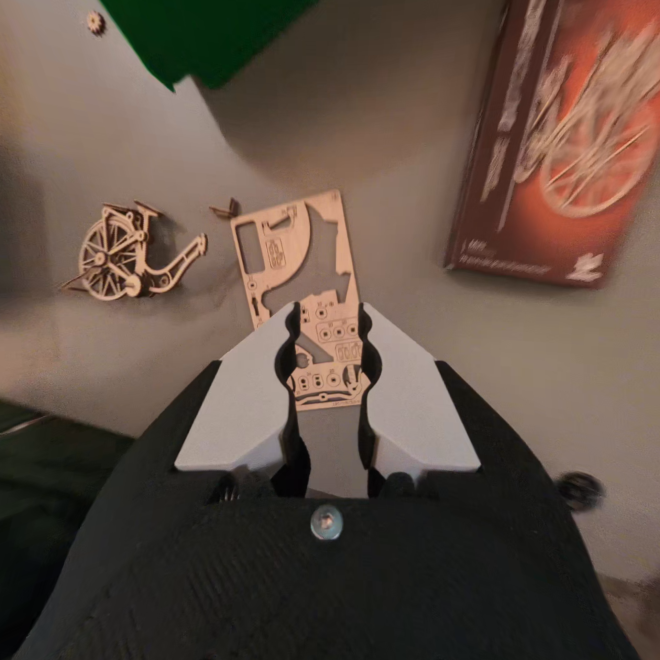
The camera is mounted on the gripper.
Input: Let me know the depth of the point at 116,234.
(A) 4 inches
(B) 9 inches
Output: (B)
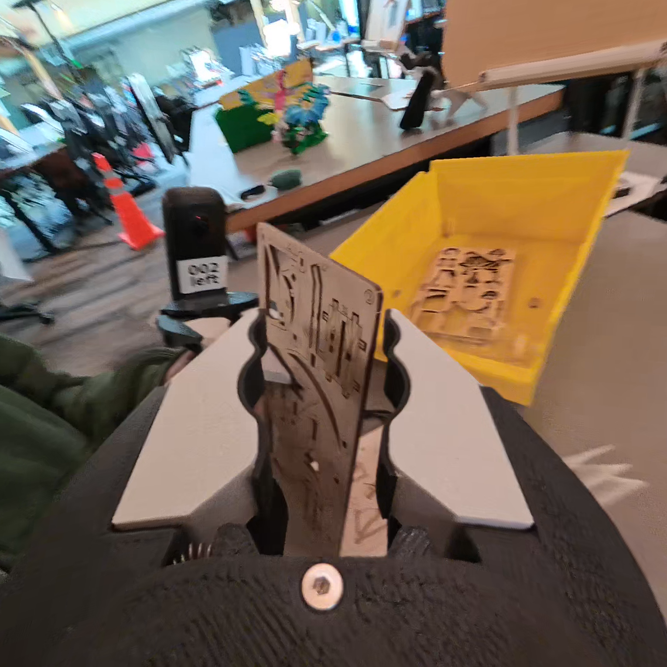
Input: Let me know the depth of the point at 147,448.
(A) 3 inches
(B) 2 inches
Output: (A)
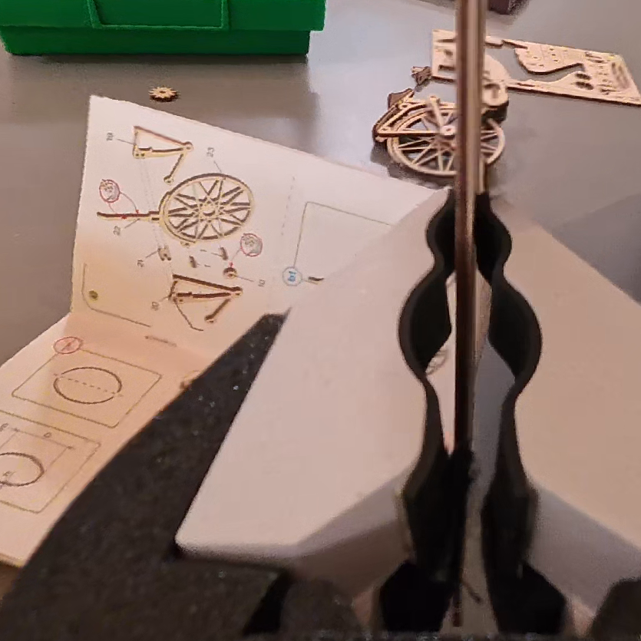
Input: Let me know the depth of the point at 216,67.
(A) 2 inches
(B) 4 inches
(C) 8 inches
(D) 17 inches
Output: (D)
